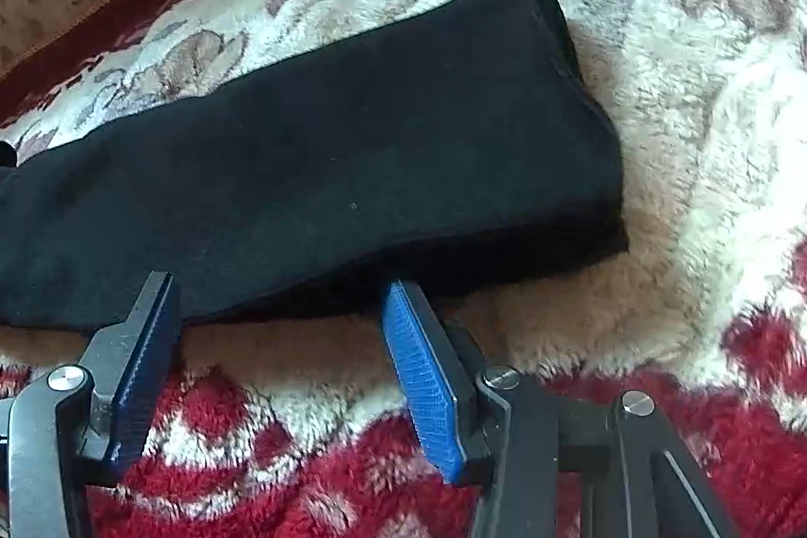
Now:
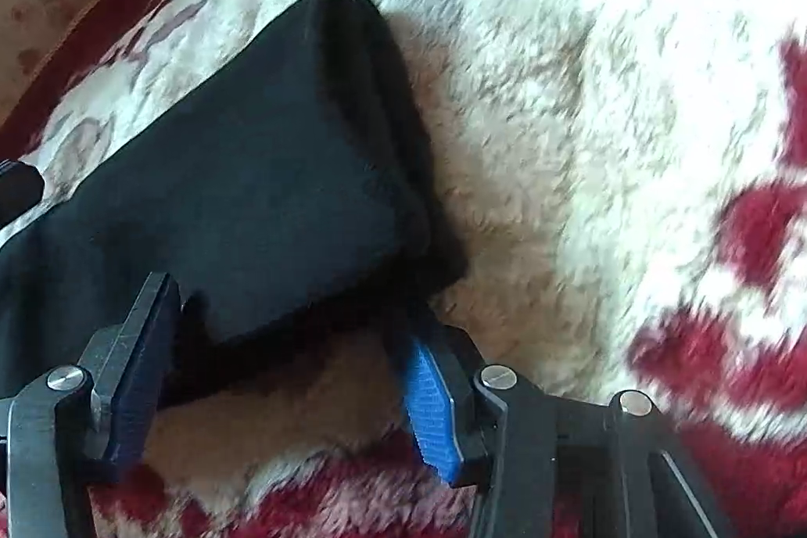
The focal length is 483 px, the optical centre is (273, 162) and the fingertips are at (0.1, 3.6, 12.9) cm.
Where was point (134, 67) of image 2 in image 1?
out of view
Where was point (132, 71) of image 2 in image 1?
out of view
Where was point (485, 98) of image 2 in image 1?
[640, 113]
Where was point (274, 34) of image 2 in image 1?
[481, 6]
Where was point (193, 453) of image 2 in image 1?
[287, 370]
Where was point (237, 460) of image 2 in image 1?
[342, 381]
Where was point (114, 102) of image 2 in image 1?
[246, 21]
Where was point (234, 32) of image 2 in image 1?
out of view
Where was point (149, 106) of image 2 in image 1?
[299, 33]
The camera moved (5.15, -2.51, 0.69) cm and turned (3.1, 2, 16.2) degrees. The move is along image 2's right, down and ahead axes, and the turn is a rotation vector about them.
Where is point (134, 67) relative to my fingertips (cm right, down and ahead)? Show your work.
Match in image 1: out of view, so can't triangulate
Depth by eye ~ 30.7 cm
Right of the camera ~ -9.2 cm
Down from the camera ~ -6.3 cm
Offset = (right, down, depth) - fingertips = (-9.2, -6.3, 30.7) - (0.1, 3.6, 12.9) = (-9.3, -9.9, 17.8) cm
Would the fingertips close on that exact spot? no
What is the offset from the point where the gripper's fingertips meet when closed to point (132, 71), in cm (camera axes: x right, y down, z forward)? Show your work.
Match in image 1: out of view, so can't triangulate
Depth by eye ~ 30.6 cm
Right of the camera ~ -9.4 cm
Down from the camera ~ -6.0 cm
Offset = (right, down, depth) - fingertips = (-9.4, -6.0, 30.6) - (0.1, 3.6, 12.9) = (-9.5, -9.6, 17.7) cm
Would the fingertips close on that exact spot? no
